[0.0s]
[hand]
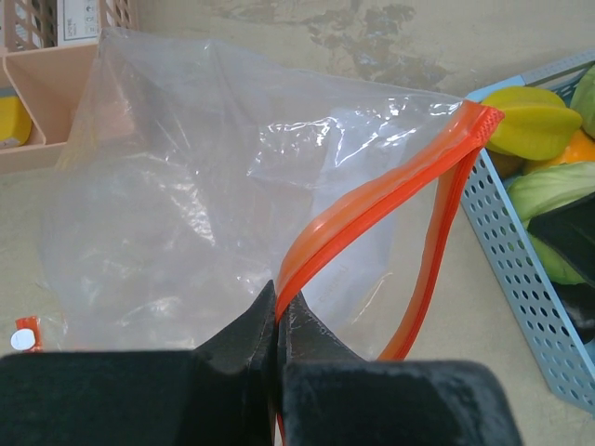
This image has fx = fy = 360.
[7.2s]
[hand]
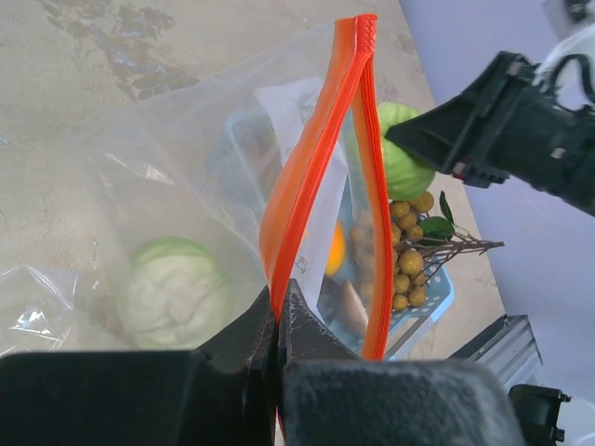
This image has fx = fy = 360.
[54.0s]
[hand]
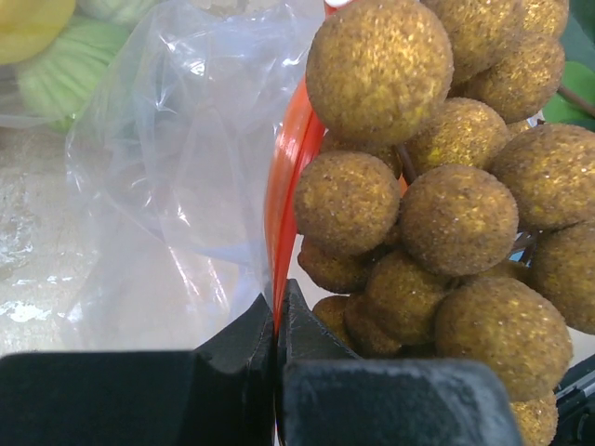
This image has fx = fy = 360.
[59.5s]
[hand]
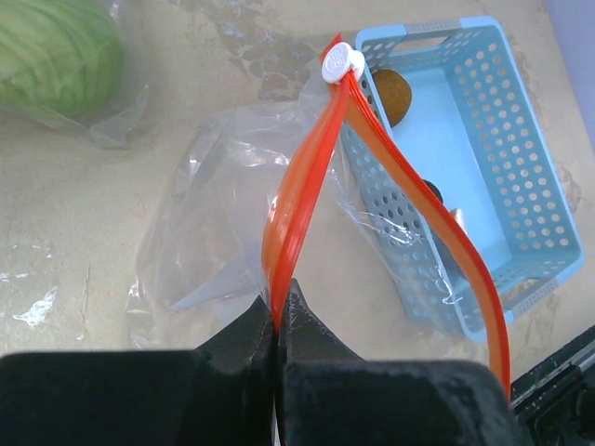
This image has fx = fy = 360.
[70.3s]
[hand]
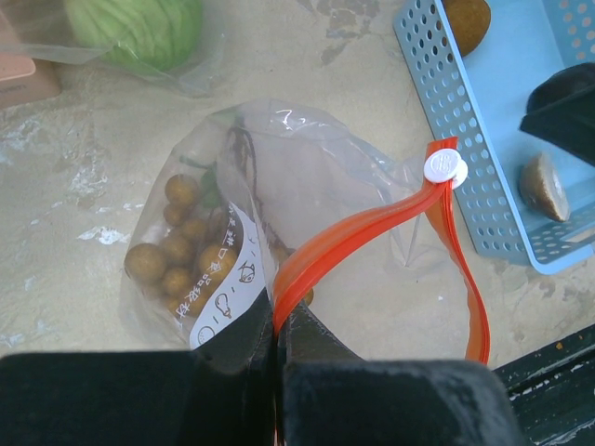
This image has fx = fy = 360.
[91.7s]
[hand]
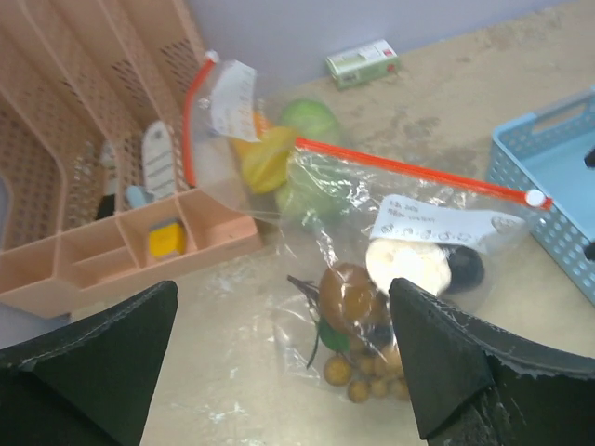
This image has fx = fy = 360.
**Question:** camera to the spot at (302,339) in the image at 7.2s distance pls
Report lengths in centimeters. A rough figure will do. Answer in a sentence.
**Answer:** The estimated depth of the spot at (302,339) in the image at 7.2s from the camera is 8cm.

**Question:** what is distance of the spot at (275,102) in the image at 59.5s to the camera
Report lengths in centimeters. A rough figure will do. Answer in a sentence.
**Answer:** Relative to the camera, the spot at (275,102) in the image at 59.5s sits at a depth of 36cm.

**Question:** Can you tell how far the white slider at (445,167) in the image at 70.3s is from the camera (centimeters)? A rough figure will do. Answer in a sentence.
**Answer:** Measured from the camera, the white slider at (445,167) in the image at 70.3s is 15cm away.

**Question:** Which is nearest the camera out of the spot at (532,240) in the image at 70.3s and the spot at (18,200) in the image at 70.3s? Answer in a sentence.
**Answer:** Between the spot at (18,200) in the image at 70.3s and the spot at (532,240) in the image at 70.3s, the nearer to the camera turns out to be the spot at (18,200) in the image at 70.3s.

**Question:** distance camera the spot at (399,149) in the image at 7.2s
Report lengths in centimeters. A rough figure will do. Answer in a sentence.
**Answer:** From where the picture was taken, the spot at (399,149) in the image at 7.2s is about 33cm away.

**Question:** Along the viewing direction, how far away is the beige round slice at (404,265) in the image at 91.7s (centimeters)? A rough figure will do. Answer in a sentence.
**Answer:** The camera sees the beige round slice at (404,265) in the image at 91.7s at a depth of 33cm.

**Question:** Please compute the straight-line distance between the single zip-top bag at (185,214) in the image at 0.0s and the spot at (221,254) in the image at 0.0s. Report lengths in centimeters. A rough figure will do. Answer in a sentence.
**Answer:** The distance separating the single zip-top bag at (185,214) in the image at 0.0s and the spot at (221,254) in the image at 0.0s is roughly 5cm.

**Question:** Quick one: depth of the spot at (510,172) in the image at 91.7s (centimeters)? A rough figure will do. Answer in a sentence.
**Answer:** The spot at (510,172) in the image at 91.7s is at a depth of 43cm.

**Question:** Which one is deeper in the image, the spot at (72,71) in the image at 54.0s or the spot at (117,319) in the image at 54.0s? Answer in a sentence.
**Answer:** Comparing the spot at (117,319) in the image at 54.0s with the spot at (72,71) in the image at 54.0s, the object at greater depth is the spot at (117,319) in the image at 54.0s.

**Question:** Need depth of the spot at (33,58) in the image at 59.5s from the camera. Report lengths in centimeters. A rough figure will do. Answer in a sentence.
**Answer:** The spot at (33,58) in the image at 59.5s has a depth from the camera of 21cm.

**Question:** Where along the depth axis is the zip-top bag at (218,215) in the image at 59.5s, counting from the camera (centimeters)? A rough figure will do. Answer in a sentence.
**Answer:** From the lens, the zip-top bag at (218,215) in the image at 59.5s is about 32cm away.

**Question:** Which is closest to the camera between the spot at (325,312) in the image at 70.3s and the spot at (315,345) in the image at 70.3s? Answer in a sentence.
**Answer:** Between the spot at (325,312) in the image at 70.3s and the spot at (315,345) in the image at 70.3s, the one more in the foreground is the spot at (315,345) in the image at 70.3s.

